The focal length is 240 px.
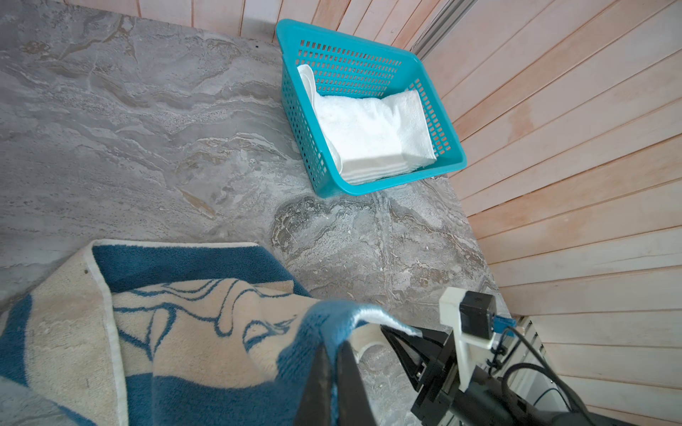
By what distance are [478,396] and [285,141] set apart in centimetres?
40.9

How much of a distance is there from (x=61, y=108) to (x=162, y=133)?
0.09m

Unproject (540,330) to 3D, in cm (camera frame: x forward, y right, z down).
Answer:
(61.6, 53.6, 26.8)

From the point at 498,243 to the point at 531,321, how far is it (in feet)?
0.67

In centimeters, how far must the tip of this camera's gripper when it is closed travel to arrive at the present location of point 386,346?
33.3

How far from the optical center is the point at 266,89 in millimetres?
420

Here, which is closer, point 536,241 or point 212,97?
point 212,97

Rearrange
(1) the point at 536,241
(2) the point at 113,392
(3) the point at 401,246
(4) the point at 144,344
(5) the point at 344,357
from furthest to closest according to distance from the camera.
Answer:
(1) the point at 536,241 → (3) the point at 401,246 → (4) the point at 144,344 → (2) the point at 113,392 → (5) the point at 344,357

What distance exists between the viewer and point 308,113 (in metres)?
0.31

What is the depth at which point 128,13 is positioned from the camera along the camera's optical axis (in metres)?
0.34

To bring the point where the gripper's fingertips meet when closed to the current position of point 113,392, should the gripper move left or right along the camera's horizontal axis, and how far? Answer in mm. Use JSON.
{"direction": "left", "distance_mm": 188}

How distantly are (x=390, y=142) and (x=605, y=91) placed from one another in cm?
40.2

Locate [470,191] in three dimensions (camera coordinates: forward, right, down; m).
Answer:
(0.672, 0.386, -0.072)

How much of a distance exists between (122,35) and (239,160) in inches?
8.46

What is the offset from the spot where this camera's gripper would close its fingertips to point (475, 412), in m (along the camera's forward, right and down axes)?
(0.149, 0.146, 0.133)

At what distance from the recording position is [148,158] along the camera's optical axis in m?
0.30

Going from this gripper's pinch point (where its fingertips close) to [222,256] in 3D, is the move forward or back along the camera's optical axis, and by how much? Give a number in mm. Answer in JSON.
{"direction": "forward", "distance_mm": 204}

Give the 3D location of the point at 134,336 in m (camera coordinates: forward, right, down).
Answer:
(0.228, -0.191, 0.104)

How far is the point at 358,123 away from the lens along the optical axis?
0.48 m

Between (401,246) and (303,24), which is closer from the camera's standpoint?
(303,24)

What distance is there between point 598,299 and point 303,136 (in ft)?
2.31

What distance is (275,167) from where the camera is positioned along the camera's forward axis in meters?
0.38

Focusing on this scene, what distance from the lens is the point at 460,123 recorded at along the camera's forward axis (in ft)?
2.14

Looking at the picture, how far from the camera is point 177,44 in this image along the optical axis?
1.186 ft

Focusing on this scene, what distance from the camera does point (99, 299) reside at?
0.718 feet

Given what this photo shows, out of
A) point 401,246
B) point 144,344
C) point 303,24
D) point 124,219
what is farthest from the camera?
point 401,246
